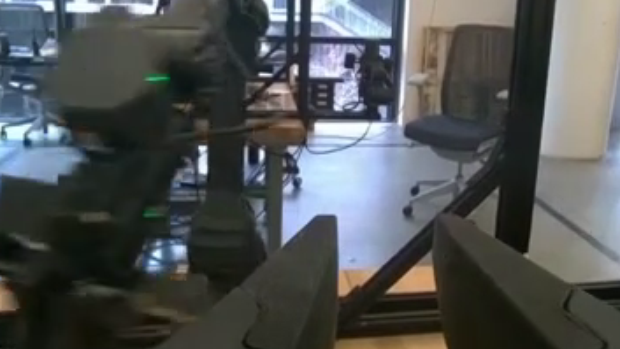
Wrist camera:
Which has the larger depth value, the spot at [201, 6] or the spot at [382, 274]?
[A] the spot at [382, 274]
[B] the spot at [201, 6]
[A]
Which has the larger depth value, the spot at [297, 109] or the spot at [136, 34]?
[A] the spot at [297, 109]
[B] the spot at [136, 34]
[A]
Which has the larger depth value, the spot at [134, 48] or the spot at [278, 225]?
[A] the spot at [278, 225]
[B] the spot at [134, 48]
[A]
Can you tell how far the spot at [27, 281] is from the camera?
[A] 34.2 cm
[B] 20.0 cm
[A]
